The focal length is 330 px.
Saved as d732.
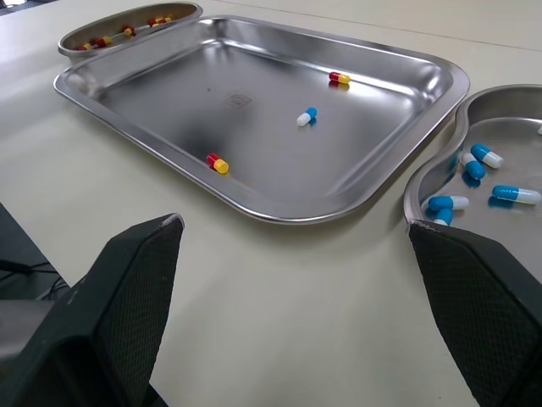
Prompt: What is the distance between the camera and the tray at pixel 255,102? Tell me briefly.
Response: About 27.9 centimetres from the camera.

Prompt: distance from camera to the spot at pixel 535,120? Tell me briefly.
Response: Maybe 21.7 centimetres.

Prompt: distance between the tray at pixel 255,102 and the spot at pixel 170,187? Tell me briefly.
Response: roughly 11.2 centimetres

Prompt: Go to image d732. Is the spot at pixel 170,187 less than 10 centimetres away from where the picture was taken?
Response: no

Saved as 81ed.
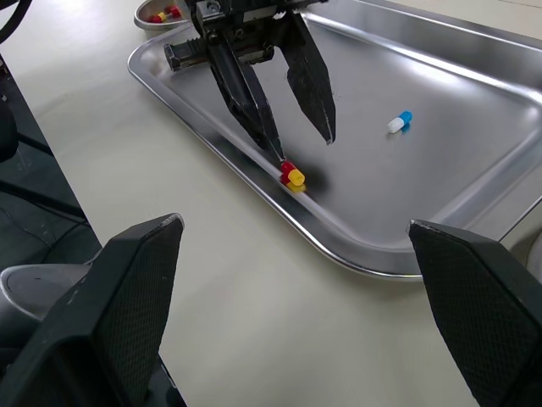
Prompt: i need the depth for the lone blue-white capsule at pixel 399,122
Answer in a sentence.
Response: The camera is 20.5 centimetres from the lone blue-white capsule at pixel 399,122.

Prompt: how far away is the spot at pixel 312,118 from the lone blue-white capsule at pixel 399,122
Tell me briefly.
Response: Looks like 5.8 centimetres.

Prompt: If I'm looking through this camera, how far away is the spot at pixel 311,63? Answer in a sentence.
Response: That's 18.0 centimetres.

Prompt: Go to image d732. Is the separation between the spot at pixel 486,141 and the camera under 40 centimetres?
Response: yes

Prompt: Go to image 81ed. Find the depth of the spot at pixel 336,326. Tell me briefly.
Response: Around 14.1 centimetres.

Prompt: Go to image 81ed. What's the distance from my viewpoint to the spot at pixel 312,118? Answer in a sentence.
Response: That's 18.9 centimetres.

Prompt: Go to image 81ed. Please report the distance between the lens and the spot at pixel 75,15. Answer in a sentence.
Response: I'd say 45.7 centimetres.

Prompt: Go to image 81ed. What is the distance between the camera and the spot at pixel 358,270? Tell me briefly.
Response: Around 13.0 centimetres.

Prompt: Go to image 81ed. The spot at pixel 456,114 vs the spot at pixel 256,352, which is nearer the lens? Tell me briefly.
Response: The spot at pixel 256,352, it seems.

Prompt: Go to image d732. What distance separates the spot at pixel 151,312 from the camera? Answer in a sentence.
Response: That's 7.5 centimetres.

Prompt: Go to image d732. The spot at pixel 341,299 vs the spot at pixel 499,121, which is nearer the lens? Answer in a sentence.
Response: It looks like the spot at pixel 341,299 is nearer.

